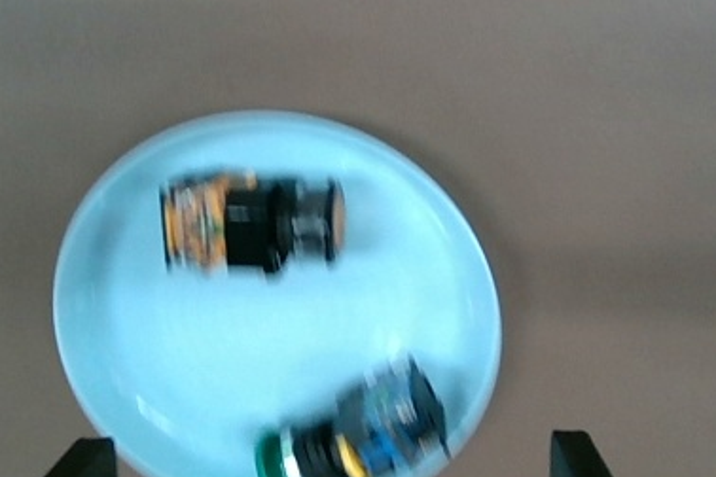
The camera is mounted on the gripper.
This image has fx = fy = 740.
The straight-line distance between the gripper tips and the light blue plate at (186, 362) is 18 centimetres.
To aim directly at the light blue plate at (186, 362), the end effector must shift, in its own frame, down.
